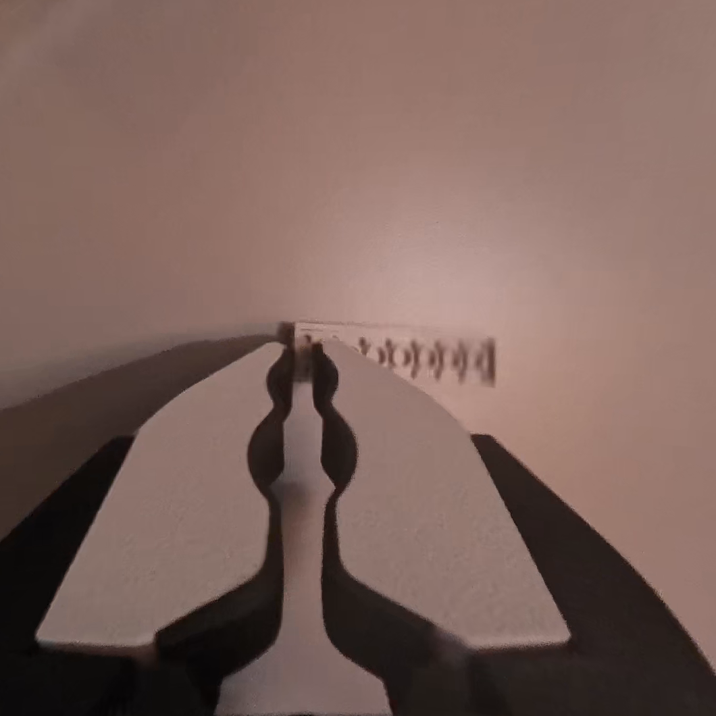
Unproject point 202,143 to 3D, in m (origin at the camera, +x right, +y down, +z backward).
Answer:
(-0.040, -0.053, -0.136)

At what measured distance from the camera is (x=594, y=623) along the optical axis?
0.068m

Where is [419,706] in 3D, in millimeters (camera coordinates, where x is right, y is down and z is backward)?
(6, 37, -56)

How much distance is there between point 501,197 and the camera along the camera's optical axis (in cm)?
17.0

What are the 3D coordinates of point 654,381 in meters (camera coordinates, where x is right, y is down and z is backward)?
(0.100, 0.009, -0.200)

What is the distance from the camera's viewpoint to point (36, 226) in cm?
12.3

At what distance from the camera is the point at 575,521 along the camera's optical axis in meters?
0.082

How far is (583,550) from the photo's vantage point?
0.253 feet

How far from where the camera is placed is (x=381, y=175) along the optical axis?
15.5cm

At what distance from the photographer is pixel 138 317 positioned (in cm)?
13.3

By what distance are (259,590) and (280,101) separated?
0.122 m

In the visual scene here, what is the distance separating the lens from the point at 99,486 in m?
0.080

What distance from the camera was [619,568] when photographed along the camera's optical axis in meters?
0.075
